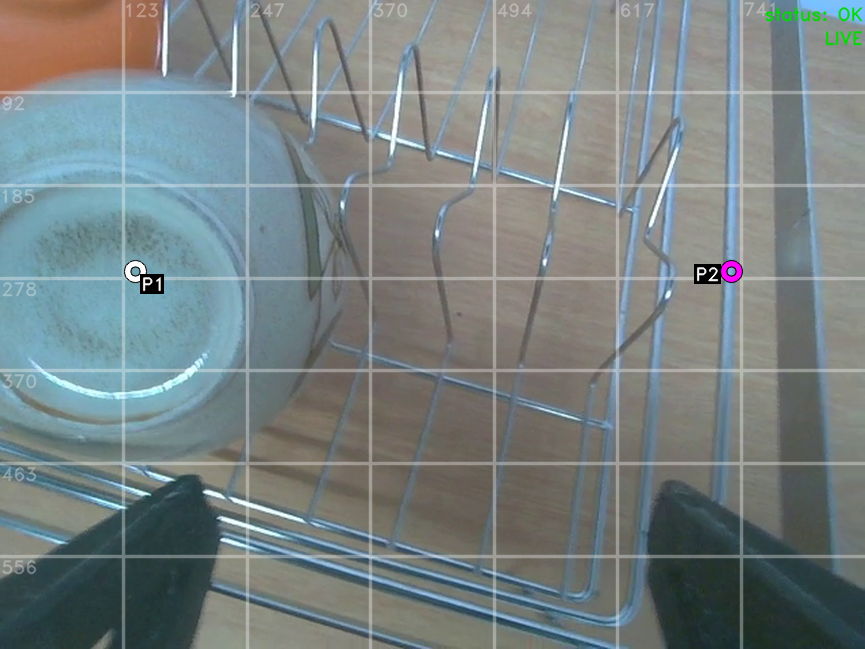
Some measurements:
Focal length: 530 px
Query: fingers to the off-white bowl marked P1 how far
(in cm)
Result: 8.2 cm
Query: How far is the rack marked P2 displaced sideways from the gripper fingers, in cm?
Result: 15.6 cm to the right
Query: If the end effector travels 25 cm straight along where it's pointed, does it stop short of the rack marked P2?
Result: no
